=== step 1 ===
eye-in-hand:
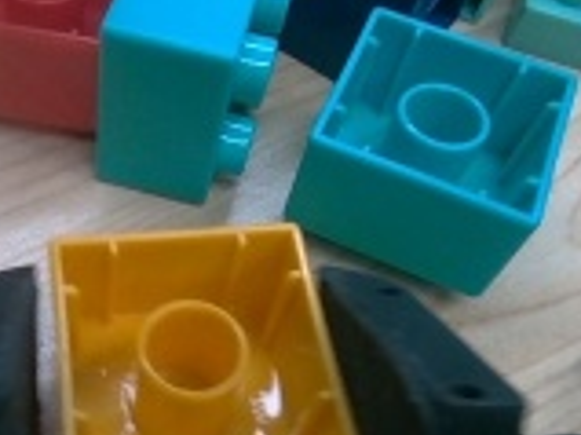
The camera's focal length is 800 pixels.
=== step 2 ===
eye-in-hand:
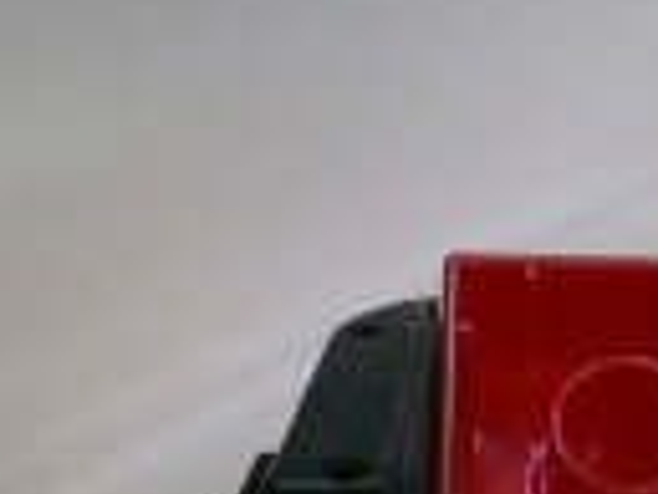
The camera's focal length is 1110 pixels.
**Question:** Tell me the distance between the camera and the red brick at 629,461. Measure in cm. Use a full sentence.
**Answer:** Measured from the camera, the red brick at 629,461 is 9.2 centimeters away.

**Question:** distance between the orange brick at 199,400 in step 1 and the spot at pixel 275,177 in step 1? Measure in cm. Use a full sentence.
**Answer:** Taking depth into account, the orange brick at 199,400 in step 1 and the spot at pixel 275,177 in step 1 are 6.2 centimeters apart.

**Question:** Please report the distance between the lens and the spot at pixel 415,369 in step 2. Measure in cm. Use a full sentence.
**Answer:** The camera is separated from the spot at pixel 415,369 in step 2 by 8.9 centimeters.

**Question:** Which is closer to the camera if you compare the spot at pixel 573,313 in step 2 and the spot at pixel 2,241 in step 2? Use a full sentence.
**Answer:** Of the spot at pixel 573,313 in step 2 and the spot at pixel 2,241 in step 2, the one in front from the camera's view is the spot at pixel 573,313 in step 2.

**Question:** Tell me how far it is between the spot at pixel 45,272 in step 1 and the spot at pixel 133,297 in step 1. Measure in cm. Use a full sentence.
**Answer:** Measured in 3D, the distance from the spot at pixel 45,272 in step 1 to the spot at pixel 133,297 in step 1 is 3.1 centimeters.

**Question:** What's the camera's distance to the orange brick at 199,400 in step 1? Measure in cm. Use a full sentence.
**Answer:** From the lens, the orange brick at 199,400 in step 1 is about 8.2 centimeters away.

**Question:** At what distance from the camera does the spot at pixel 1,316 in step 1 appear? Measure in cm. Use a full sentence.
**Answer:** The spot at pixel 1,316 in step 1 lies at roughly 8.0 centimeters from the camera.

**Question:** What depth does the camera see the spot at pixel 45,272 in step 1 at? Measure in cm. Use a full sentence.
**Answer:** From the lens, the spot at pixel 45,272 in step 1 is about 11.7 centimeters away.

